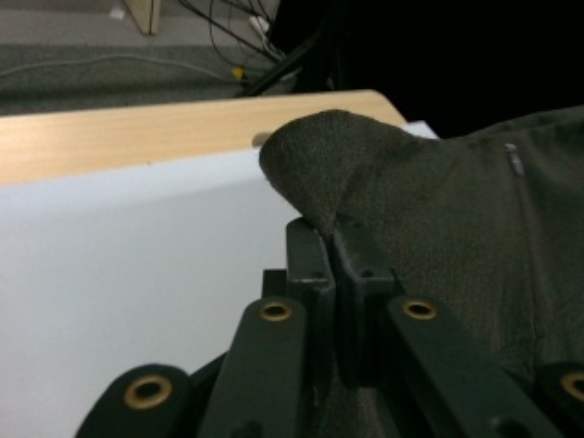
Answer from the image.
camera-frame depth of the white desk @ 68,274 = 28.5 cm.
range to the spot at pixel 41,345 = 25.2 cm.
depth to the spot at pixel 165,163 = 37.9 cm.
